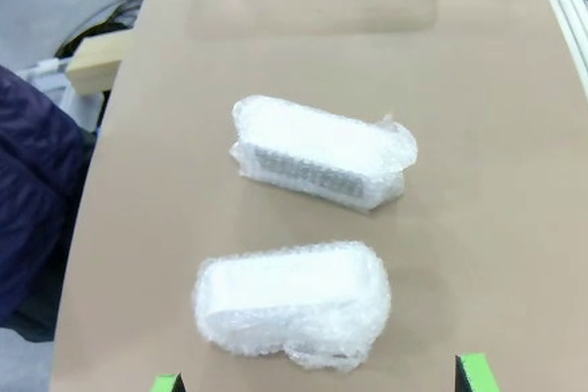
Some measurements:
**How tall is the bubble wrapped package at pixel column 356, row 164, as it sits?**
8.0 cm

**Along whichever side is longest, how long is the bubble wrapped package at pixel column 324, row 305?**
15.1 cm

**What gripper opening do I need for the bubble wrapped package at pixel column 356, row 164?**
7.9 cm

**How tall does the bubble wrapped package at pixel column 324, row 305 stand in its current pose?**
8.5 cm

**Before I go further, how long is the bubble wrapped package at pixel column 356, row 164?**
15.2 cm

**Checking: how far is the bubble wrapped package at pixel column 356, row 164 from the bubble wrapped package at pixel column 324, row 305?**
12.9 cm

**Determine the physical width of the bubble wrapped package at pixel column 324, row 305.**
9.0 cm

